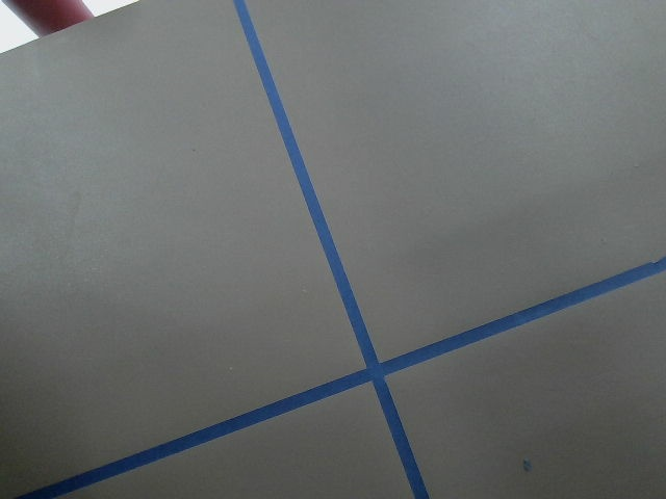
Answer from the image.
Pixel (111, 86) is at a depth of 44 centimetres.
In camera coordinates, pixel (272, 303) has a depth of 39 centimetres.
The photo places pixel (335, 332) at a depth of 38 centimetres.
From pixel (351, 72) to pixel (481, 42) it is 12 centimetres.
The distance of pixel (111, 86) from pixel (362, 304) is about 30 centimetres.
